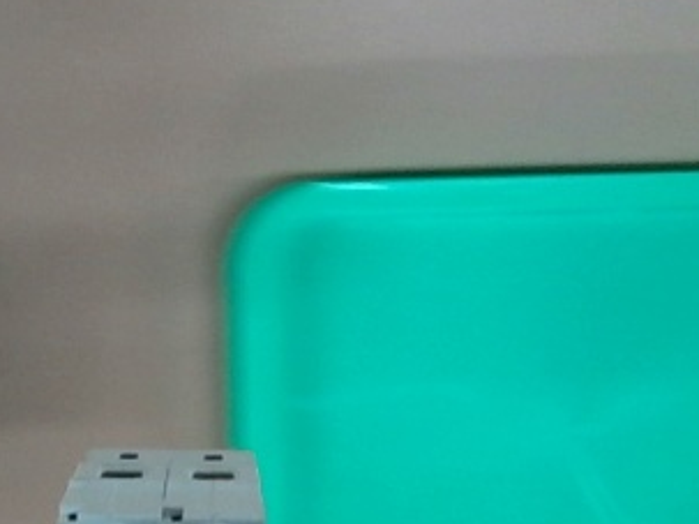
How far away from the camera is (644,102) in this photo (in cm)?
38.4

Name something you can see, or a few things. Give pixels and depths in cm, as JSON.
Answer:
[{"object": "green tray", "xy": [582, 405], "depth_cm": 43.1}]

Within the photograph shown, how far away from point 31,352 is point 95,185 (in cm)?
8.4

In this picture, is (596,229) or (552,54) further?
(596,229)

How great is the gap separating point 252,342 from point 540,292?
5.13 inches

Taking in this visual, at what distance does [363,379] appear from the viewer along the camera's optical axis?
411mm

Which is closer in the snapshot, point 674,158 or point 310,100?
point 310,100

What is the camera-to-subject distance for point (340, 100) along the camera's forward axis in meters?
0.365

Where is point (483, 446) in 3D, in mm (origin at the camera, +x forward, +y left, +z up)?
(432, -61, -87)

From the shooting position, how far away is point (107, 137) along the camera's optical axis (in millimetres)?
356

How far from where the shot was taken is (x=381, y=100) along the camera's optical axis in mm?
368

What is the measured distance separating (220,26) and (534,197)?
0.461 ft

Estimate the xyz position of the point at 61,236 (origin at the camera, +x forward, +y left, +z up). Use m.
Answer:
(0.367, 0.123, 0.011)

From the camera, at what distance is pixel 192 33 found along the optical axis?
1.138 feet

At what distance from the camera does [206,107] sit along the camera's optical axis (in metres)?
0.358

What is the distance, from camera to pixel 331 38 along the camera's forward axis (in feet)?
1.166

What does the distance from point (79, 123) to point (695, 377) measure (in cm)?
29.8

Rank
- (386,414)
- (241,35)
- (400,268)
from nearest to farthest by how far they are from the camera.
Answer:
(241,35)
(400,268)
(386,414)
